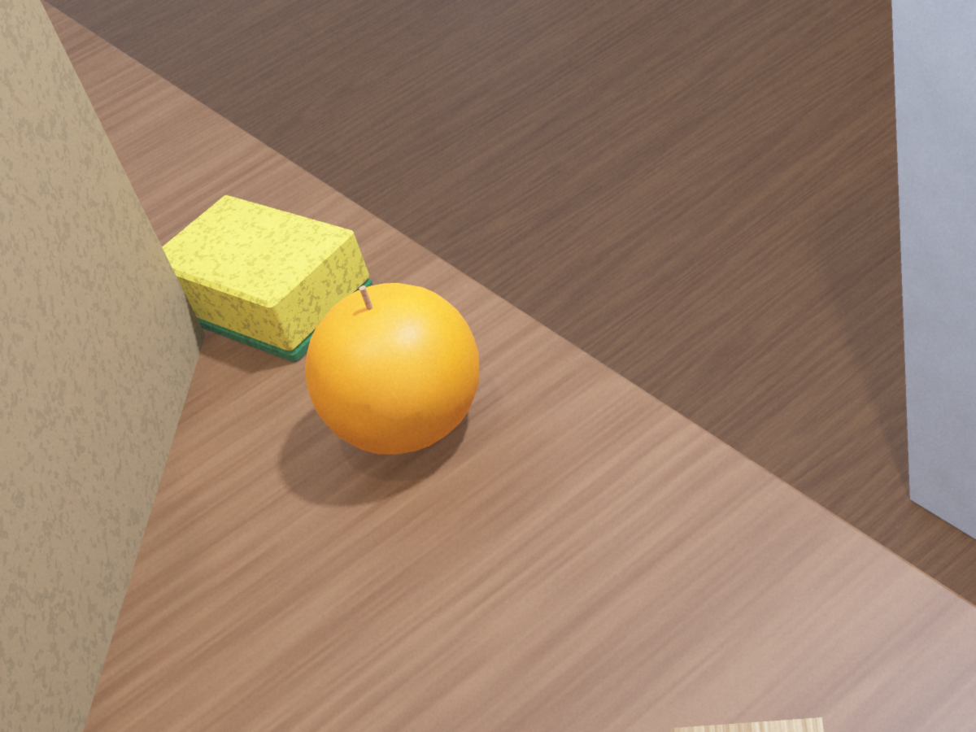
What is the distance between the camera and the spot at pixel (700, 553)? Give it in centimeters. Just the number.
46.9
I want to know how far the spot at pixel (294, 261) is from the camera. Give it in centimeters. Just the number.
60.0
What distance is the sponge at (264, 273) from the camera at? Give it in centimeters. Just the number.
59.9
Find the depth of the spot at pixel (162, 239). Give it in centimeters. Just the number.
71.0
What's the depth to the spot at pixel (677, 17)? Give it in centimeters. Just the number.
244.1
